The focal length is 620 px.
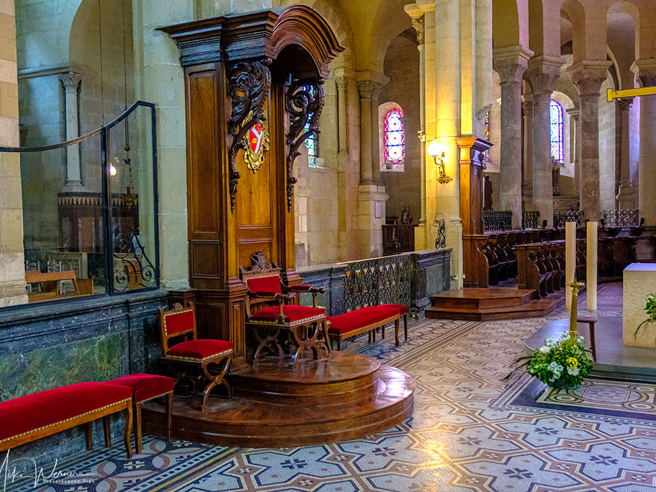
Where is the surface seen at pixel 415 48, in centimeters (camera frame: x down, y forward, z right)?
(-698, 2195, 311)

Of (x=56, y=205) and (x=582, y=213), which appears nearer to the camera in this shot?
(x=56, y=205)

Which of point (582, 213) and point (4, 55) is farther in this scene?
point (582, 213)

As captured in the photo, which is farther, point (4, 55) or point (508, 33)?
point (508, 33)

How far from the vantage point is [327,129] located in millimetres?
17286

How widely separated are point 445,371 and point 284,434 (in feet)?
8.66

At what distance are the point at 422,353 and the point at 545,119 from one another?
12.8 metres

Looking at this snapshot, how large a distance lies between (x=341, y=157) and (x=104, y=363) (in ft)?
43.0

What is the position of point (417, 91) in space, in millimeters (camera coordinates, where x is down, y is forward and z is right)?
(-5472, 22043, 3172)

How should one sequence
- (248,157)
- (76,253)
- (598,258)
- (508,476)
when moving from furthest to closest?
1. (598,258)
2. (76,253)
3. (248,157)
4. (508,476)

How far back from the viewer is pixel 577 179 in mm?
25926

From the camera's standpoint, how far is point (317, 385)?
4827 mm

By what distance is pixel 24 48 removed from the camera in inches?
502

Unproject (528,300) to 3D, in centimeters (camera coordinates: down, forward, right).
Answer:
(97, 1092, 355)

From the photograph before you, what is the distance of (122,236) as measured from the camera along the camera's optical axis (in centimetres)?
1172

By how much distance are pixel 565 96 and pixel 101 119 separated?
66.6 ft

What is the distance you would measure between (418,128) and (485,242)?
10.9m

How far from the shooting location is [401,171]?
2246cm

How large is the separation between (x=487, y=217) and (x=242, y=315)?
1142 centimetres

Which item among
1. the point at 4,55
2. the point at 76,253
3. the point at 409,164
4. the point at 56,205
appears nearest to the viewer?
the point at 4,55

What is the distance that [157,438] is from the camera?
15.1 feet

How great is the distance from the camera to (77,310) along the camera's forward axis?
445 centimetres

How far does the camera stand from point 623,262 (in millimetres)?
16435
